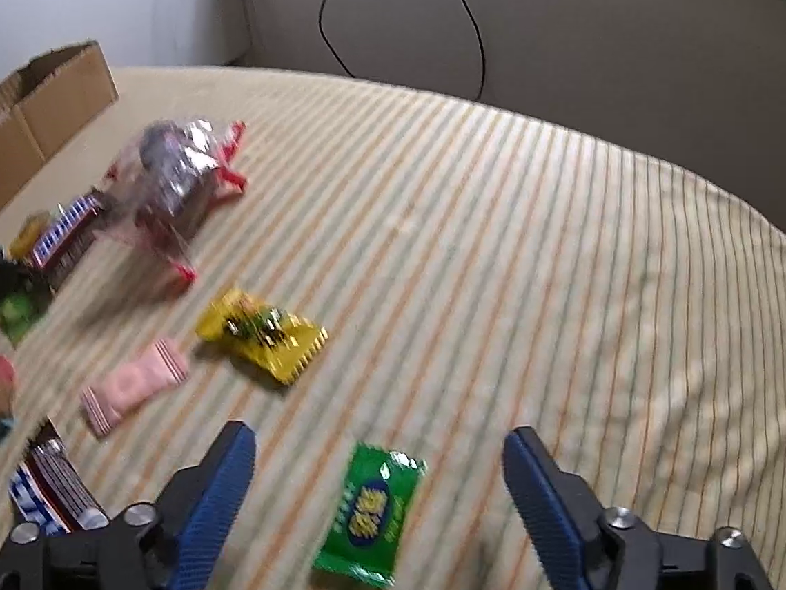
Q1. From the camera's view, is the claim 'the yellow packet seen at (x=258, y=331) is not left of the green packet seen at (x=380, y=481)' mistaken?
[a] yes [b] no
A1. [a]

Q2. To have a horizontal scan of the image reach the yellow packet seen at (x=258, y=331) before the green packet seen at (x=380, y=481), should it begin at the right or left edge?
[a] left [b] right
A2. [a]

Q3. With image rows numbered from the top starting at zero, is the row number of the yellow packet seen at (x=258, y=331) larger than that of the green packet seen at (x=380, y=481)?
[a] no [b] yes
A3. [a]

